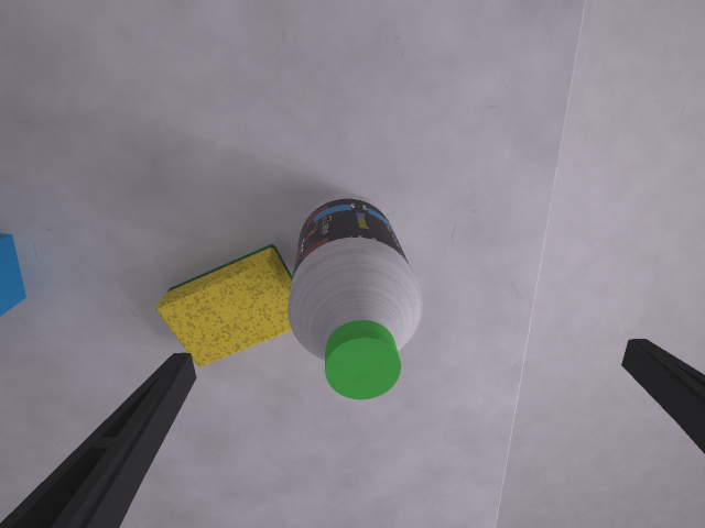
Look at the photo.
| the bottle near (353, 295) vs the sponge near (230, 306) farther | The sponge |
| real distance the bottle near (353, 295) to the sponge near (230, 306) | 0.14 m |
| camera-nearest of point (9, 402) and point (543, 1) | Point (543, 1) |
